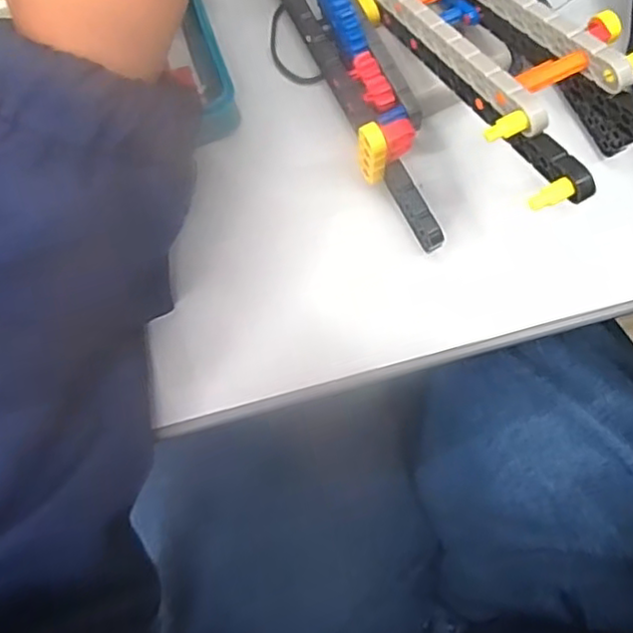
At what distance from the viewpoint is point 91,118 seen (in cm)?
20.0

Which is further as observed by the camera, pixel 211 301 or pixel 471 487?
pixel 471 487

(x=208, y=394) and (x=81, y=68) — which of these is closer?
(x=81, y=68)

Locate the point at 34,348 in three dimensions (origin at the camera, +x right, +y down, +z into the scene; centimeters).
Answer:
(-8.8, 0.7, 22.6)

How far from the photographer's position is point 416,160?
29.1 centimetres

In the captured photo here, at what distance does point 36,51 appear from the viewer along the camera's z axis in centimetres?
19.4

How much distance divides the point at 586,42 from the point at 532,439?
268 millimetres

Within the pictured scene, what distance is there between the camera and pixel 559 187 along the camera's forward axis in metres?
0.187

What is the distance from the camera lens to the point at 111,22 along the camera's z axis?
7.55 inches

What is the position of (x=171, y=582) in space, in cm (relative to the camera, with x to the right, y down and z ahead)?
(-7.5, 13.7, 41.2)

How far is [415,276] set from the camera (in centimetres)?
28.7

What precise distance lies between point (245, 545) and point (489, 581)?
138 millimetres

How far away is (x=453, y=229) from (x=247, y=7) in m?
0.147

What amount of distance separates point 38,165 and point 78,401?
0.276ft

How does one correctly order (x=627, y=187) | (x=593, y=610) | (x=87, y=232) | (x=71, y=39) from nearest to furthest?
(x=71, y=39)
(x=87, y=232)
(x=627, y=187)
(x=593, y=610)

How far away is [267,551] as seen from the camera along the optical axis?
41.3cm

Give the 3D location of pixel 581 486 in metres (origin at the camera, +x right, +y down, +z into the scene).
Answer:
(0.152, 0.092, 0.393)

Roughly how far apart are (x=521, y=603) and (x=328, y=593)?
0.347ft

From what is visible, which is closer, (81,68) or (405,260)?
(81,68)

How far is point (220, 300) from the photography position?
0.294 metres

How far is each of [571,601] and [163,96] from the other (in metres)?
0.338

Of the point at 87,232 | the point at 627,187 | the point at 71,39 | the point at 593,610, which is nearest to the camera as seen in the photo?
the point at 71,39

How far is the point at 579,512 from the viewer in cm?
38.9
